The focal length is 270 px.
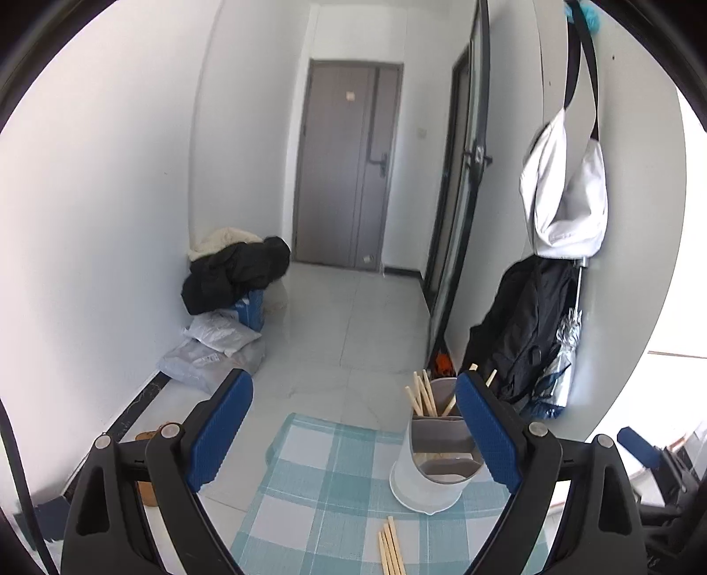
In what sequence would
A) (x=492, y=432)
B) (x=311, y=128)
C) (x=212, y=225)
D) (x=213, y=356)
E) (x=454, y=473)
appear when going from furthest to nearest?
(x=311, y=128) > (x=212, y=225) > (x=213, y=356) > (x=454, y=473) > (x=492, y=432)

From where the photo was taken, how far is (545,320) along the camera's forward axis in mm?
429

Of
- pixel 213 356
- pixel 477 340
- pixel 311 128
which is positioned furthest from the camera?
pixel 311 128

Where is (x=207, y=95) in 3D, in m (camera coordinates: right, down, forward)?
(-0.673, -0.951, 0.852)

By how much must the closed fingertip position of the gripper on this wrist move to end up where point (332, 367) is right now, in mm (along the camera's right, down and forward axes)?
(-92, 273, 1119)

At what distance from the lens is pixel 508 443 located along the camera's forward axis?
0.212ft

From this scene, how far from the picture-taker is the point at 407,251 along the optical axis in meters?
2.464

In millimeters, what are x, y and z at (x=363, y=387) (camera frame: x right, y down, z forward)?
(47, 372, 1150)

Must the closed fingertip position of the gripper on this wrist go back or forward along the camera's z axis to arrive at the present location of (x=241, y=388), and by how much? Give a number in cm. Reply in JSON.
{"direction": "back", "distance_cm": 3.3}

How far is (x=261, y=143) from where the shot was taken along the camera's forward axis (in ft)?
5.172

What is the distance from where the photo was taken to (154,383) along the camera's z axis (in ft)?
2.836

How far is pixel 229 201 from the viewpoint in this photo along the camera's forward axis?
1373 millimetres

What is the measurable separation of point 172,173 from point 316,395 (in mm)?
1089

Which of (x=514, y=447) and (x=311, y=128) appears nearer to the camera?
(x=514, y=447)

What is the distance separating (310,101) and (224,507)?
2771 mm

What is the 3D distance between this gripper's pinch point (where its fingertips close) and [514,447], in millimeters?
84

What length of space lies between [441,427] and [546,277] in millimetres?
371

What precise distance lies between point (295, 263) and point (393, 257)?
3.064 ft

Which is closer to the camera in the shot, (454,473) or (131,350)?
(454,473)

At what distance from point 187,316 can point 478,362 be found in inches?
46.89

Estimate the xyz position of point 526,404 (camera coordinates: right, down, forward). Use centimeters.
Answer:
(37.8, 22.1, 47.3)

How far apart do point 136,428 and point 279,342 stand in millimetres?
840

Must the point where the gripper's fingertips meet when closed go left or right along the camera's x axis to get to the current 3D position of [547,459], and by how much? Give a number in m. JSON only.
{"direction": "right", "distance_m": 0.055}

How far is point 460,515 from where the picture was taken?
286 mm

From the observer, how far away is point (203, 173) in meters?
1.057

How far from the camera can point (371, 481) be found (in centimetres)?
34.8

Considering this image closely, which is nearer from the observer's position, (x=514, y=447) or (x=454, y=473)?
(x=514, y=447)
